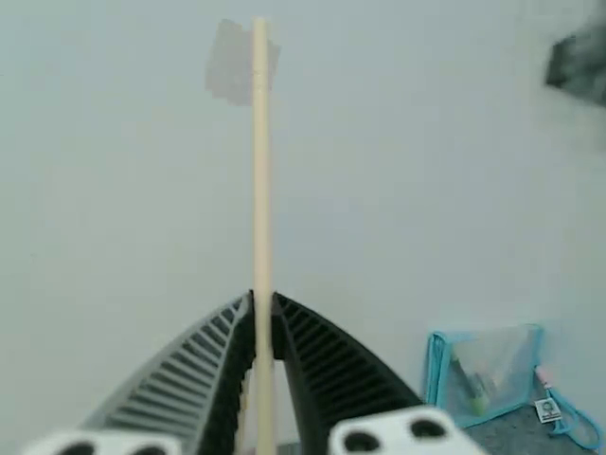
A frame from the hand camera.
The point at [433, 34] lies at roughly 16.2 inches from the camera.
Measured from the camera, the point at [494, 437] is 21.7 inches away.
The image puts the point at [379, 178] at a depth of 16.8 inches.
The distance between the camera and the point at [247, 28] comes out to 13.2 inches.
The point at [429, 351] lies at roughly 20.3 inches from the camera.
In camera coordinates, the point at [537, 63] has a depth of 19.0 inches.
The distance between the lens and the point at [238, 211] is 14.5 inches.
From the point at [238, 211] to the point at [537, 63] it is 14.9 inches.
